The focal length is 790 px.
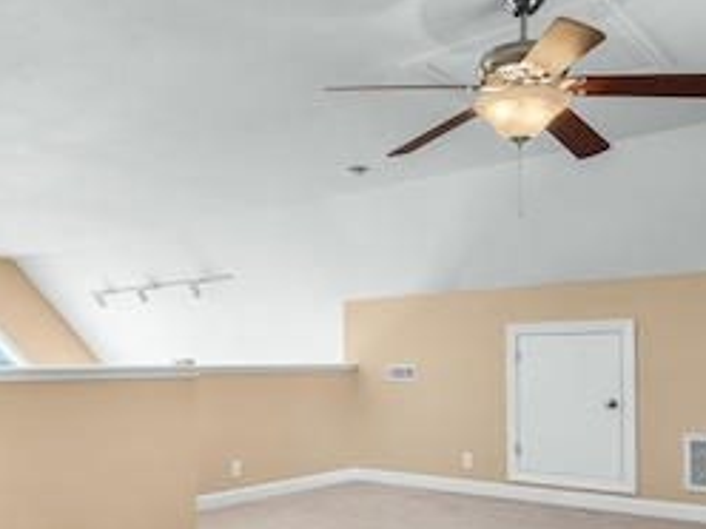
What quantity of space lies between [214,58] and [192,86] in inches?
14.8

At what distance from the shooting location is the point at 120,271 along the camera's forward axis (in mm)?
8789

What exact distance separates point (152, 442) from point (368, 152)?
2458 mm

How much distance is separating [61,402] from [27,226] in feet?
14.4

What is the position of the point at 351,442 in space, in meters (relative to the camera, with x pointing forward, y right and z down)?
(7.39, -0.04, 1.72)

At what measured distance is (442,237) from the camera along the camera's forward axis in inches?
257

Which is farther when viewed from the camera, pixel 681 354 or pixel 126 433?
pixel 681 354

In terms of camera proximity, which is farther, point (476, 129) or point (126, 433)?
point (476, 129)

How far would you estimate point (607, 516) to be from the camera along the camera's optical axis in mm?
5713

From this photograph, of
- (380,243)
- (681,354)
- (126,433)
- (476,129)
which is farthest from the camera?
(380,243)

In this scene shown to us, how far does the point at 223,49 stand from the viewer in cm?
355

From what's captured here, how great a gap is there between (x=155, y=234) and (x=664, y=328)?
4.65 metres

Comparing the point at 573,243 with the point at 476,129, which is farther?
the point at 573,243

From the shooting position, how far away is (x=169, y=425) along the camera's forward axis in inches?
152

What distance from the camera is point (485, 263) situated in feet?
21.7

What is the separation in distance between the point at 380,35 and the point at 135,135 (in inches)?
73.8

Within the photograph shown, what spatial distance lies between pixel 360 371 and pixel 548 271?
2.07m

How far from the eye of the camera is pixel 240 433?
6.29 metres

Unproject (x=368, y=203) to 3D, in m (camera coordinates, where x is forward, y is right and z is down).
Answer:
(6.53, 0.09, -0.45)

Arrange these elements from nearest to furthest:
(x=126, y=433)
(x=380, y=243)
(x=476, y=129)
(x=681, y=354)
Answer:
1. (x=126, y=433)
2. (x=476, y=129)
3. (x=681, y=354)
4. (x=380, y=243)

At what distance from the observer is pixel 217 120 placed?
4.51 metres

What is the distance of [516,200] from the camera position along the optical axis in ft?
19.6

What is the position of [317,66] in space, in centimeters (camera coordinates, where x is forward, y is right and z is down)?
(380, -19, -89)
